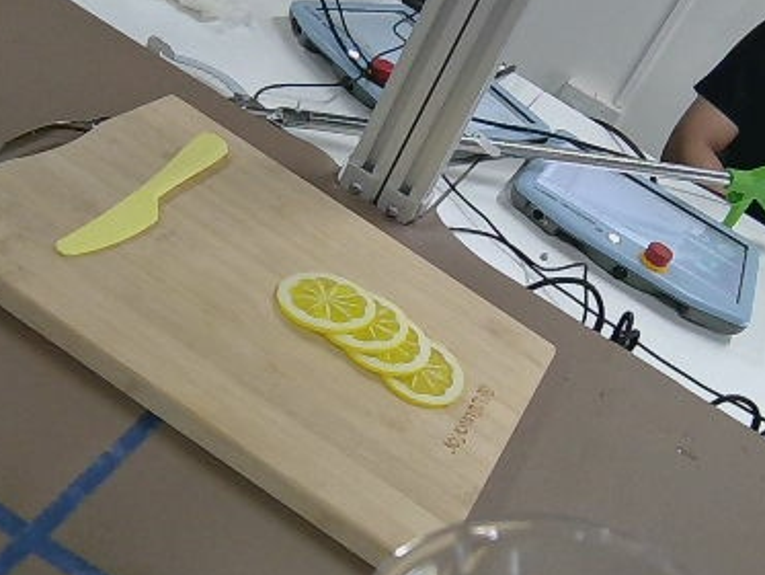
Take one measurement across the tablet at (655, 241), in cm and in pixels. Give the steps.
Actual span ~ 29.7 cm
Edge pixels: (526, 164), (751, 299)
Span in pixels = sqrt((751 - 526)**2 + (299 - 164)**2) = 262 px
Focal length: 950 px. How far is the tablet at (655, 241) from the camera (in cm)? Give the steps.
Depth = focal length * actual span / span in pixels = 950 * 29.7 / 262 = 107.7 cm
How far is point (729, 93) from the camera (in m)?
1.635
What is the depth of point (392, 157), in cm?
68.4
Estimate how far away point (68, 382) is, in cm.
46.9
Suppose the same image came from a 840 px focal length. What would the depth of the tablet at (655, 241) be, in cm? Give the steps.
Depth = focal length * actual span / span in pixels = 840 * 29.7 / 262 = 95.2 cm
